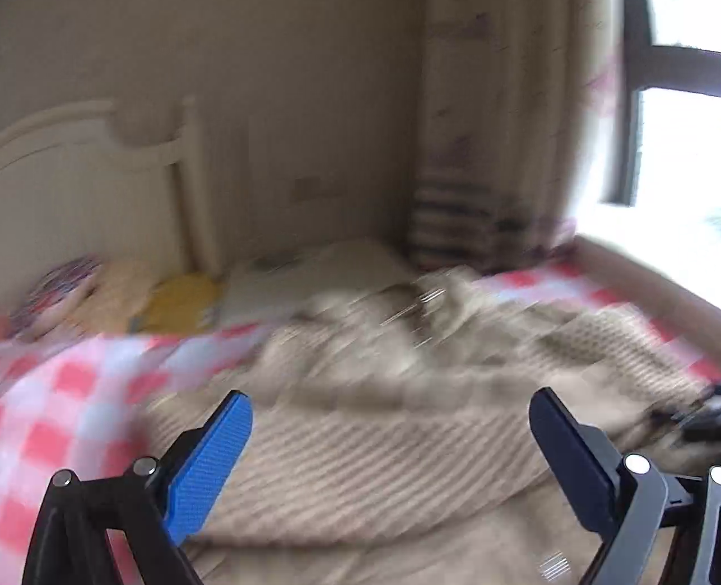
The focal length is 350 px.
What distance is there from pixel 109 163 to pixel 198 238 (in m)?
0.43

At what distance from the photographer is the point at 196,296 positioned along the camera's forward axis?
0.92 meters

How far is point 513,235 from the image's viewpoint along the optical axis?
84.4 cm

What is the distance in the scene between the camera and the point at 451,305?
18.13 inches

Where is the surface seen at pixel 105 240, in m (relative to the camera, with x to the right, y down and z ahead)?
(-0.895, -0.182, 0.959)

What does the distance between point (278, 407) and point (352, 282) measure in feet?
2.20

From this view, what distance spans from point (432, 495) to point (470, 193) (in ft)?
3.02

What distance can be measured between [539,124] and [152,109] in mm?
1136

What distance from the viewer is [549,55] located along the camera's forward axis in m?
0.55

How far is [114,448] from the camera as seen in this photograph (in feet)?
0.87

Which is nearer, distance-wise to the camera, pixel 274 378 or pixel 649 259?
pixel 274 378

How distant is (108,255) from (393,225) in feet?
3.49

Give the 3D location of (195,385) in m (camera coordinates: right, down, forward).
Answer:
(-0.193, 0.106, 0.358)

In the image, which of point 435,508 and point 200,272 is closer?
point 435,508

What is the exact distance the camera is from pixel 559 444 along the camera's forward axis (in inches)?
3.30

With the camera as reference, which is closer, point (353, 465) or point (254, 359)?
point (353, 465)

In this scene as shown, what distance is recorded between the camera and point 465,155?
3.093ft

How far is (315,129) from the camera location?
1061 millimetres

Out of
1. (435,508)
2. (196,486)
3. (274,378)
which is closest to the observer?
(196,486)

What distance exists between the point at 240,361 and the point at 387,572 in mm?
293

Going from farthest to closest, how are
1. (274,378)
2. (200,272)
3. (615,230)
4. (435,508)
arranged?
(200,272) > (615,230) > (274,378) > (435,508)

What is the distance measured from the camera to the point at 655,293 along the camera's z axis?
1.554ft

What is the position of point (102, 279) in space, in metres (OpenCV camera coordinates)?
(-0.762, -0.042, 0.811)
